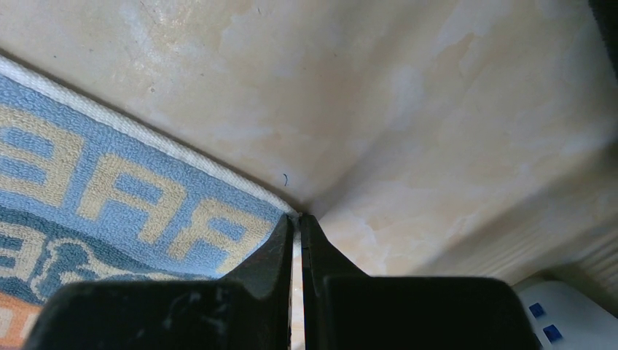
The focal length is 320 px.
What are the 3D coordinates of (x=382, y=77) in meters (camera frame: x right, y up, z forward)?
(0.027, 0.036, 0.114)

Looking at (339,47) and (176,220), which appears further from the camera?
(176,220)

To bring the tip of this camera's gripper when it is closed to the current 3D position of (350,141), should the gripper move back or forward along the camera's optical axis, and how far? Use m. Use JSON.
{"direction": "back", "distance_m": 0.020}

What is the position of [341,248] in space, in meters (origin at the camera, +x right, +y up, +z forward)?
(0.017, -0.037, 0.166)

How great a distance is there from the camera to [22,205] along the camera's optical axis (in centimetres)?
13.4

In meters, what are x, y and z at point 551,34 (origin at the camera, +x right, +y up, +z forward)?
(0.084, 0.050, 0.108)

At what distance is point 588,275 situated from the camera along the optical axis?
0.630 ft

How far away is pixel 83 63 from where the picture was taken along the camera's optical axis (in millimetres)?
106

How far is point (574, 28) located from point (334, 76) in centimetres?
8.4

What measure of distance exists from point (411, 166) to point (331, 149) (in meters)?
0.037

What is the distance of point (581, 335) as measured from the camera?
0.495ft

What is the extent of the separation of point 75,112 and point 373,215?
13.0 cm

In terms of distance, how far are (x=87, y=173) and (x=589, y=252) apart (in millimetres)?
262

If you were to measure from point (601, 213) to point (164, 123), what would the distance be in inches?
8.44

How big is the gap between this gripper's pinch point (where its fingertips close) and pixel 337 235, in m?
0.023

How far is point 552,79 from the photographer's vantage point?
4.65 inches

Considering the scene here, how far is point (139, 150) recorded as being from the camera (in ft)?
0.406

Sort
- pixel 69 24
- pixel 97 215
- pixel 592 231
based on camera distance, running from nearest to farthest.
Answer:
pixel 69 24, pixel 97 215, pixel 592 231

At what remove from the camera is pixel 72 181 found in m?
0.129

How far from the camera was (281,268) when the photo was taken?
85mm

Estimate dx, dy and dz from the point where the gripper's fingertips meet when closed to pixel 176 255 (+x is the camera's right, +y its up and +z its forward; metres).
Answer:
(-0.062, -0.019, 0.008)

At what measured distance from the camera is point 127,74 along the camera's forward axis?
0.356ft

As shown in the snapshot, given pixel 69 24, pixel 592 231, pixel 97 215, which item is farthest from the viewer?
pixel 592 231

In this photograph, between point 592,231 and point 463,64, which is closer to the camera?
point 463,64

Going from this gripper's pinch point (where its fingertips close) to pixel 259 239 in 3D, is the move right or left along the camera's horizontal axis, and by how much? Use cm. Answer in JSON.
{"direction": "left", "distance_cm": 2.1}

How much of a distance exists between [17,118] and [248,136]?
0.274ft
